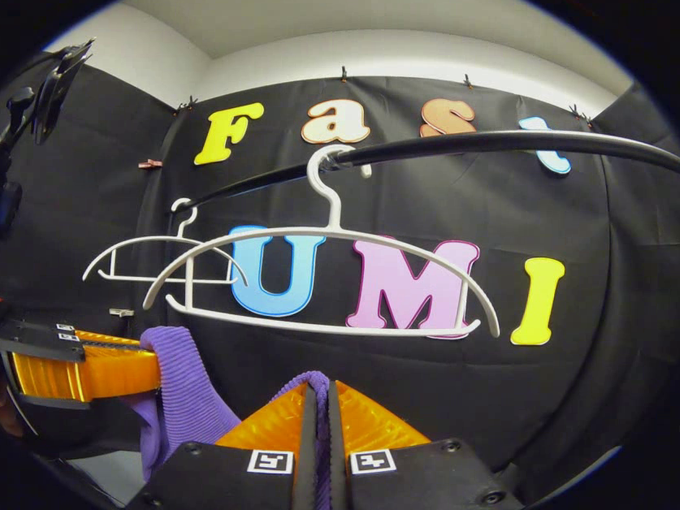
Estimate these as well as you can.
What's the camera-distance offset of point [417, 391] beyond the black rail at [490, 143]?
53.3 cm
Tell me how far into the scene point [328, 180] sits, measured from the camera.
79.2 cm
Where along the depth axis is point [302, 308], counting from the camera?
78.1 cm
